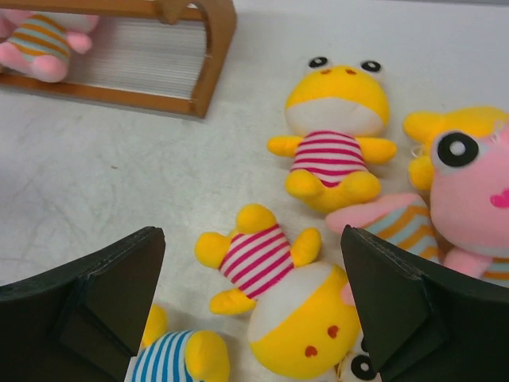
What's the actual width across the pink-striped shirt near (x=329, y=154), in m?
0.078
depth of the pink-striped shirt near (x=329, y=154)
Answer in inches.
13.3
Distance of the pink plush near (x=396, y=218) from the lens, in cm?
27.9
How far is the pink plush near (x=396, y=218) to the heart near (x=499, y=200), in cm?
7.6
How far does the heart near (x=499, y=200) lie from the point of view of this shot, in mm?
226
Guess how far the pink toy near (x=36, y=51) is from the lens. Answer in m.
0.467
